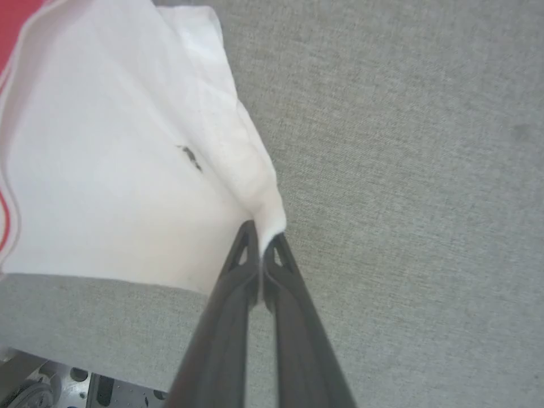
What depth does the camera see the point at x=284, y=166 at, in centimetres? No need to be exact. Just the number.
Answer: 14
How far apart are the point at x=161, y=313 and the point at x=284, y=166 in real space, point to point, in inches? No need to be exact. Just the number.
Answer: 4
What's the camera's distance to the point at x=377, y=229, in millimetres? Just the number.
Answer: 149
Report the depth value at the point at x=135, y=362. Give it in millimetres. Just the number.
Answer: 163
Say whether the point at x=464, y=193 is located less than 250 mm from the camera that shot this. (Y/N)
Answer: Y
